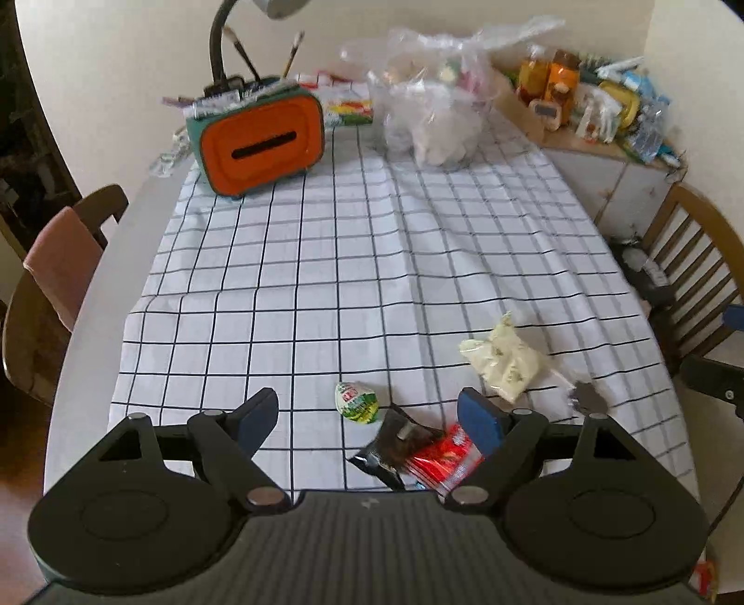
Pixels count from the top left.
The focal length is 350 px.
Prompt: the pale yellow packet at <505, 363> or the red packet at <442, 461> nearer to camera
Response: The closer one is the red packet.

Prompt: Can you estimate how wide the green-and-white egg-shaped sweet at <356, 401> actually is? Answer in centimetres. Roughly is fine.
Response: 4 cm, roughly.

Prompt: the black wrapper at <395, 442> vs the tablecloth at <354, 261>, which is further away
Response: The tablecloth is farther.

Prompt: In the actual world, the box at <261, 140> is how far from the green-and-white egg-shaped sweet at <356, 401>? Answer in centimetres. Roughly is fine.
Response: The distance is about 37 cm.

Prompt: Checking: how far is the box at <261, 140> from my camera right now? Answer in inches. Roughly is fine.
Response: Around 17 in.

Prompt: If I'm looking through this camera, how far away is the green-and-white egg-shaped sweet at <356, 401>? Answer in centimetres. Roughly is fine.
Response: Maybe 30 cm.

